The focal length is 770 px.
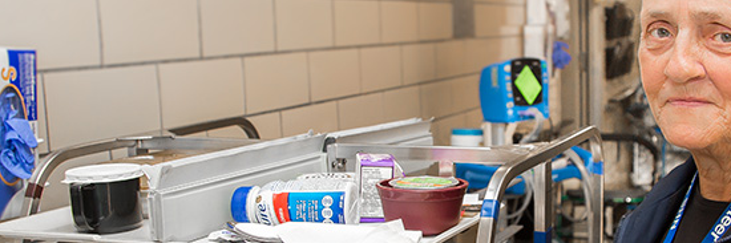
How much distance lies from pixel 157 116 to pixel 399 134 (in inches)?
29.2

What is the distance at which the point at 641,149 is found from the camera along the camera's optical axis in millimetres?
6673

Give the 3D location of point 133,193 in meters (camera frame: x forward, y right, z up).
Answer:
(1.39, -0.38, -0.12)

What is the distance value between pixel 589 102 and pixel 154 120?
15.8 ft

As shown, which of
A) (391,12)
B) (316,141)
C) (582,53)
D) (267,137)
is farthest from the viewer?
(582,53)

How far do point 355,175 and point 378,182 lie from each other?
0.26ft

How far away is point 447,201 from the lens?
1.23 meters

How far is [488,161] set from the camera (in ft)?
4.95

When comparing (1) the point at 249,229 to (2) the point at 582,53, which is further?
(2) the point at 582,53

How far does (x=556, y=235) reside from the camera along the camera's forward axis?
324 centimetres

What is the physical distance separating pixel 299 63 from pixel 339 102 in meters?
0.29

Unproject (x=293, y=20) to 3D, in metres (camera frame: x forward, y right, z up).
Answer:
(2.66, -0.24, 0.34)

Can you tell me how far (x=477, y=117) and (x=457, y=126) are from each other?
0.92ft

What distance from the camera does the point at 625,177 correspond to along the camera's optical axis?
694 cm

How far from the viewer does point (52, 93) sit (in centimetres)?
187

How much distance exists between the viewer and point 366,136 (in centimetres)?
167

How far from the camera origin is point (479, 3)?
4.06 m

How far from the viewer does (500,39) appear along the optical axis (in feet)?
14.4

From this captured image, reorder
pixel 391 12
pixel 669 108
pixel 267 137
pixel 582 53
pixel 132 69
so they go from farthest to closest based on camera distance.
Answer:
1. pixel 582 53
2. pixel 391 12
3. pixel 267 137
4. pixel 132 69
5. pixel 669 108

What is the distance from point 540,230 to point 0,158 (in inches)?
44.0

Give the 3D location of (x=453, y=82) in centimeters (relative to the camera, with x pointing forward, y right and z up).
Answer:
(385, 45, 19)

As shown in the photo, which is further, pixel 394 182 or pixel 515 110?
pixel 515 110

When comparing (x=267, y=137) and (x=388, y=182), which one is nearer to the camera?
(x=388, y=182)
